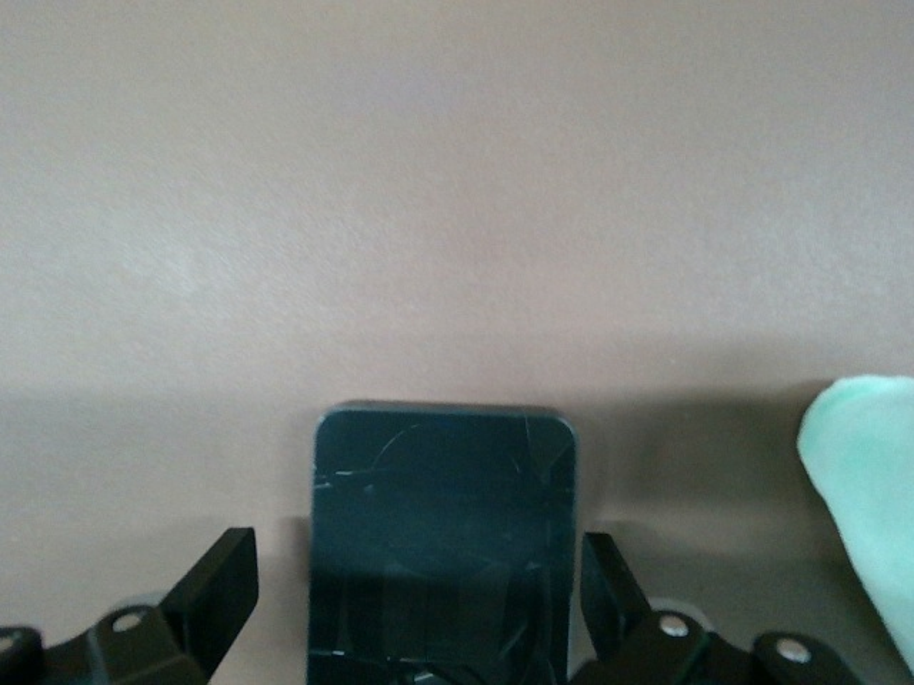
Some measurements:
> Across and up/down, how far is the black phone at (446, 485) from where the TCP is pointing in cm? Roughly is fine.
Right: 1 centimetre, then up: 2 centimetres.
